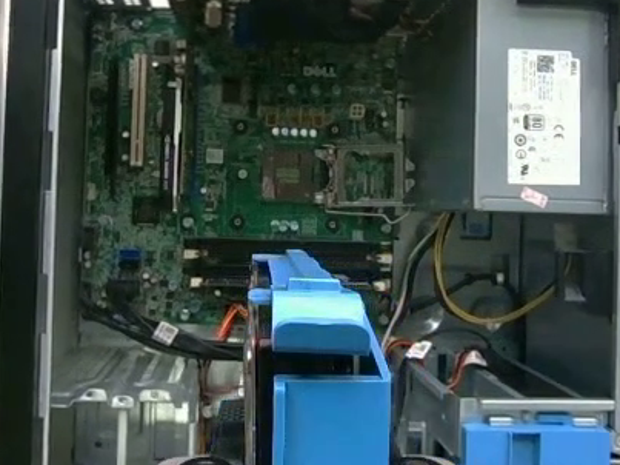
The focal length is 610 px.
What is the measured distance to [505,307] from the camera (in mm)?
515

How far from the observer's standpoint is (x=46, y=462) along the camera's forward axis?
1.049ft

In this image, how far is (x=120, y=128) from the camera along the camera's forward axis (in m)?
0.459

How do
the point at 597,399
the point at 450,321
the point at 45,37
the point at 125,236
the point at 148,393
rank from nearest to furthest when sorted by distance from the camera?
the point at 45,37 < the point at 148,393 < the point at 597,399 < the point at 125,236 < the point at 450,321

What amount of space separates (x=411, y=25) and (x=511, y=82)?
0.118 metres

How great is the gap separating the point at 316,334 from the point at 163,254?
379 millimetres

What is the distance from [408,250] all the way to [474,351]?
0.097 meters

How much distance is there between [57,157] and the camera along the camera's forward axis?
0.318 m

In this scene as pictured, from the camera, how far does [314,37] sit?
0.429 meters

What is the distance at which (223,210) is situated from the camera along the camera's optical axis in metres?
0.475

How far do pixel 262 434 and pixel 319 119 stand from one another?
1.264 ft

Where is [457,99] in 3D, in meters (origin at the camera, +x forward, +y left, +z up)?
(0.379, -0.090, 0.082)

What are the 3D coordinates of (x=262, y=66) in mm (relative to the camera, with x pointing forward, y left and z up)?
(475, 38, 131)

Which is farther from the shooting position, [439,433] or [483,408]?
[439,433]

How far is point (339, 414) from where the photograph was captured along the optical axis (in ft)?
0.360

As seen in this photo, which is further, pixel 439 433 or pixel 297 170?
pixel 297 170

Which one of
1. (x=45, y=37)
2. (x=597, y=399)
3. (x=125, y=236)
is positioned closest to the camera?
(x=45, y=37)

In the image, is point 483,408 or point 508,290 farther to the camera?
point 508,290

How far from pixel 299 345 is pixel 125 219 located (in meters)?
0.384

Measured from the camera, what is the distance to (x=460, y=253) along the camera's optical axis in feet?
1.672

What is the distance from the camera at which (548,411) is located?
0.360 meters

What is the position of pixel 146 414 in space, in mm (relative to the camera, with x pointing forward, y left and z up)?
(340, 91, -101)

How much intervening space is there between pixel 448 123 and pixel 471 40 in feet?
0.190
